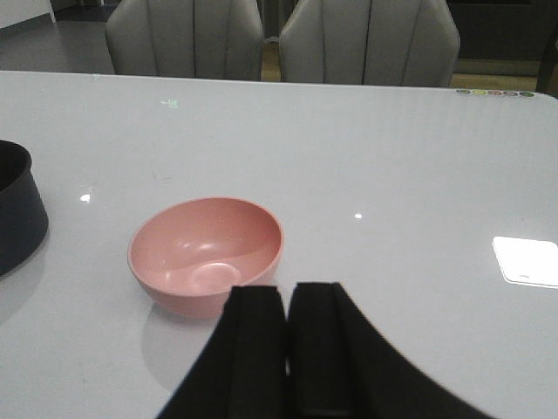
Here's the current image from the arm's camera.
Input: i need the depth for the spot at pixel [75, 322]
Output: 37.6 centimetres
Input: How far does the camera sit from the spot at pixel [348, 290]?
Output: 40.2 centimetres
Input: What's the distance to the spot at pixel [292, 394] from the camera position?
Output: 8.3 centimetres
Input: Estimate the camera's range to the spot at pixel [298, 392].
Output: 8.2 centimetres
Input: I'm checking: the spot at pixel [270, 342] further than 13 centimetres from the camera? (Y/N)
Output: N
Input: Along the viewing direction, how far away is the spot at pixel [540, 387]?
Output: 32.0 centimetres
Input: Is the spot at pixel [350, 367] less than 20 centimetres away from where the picture was taken? (Y/N)
Output: Y
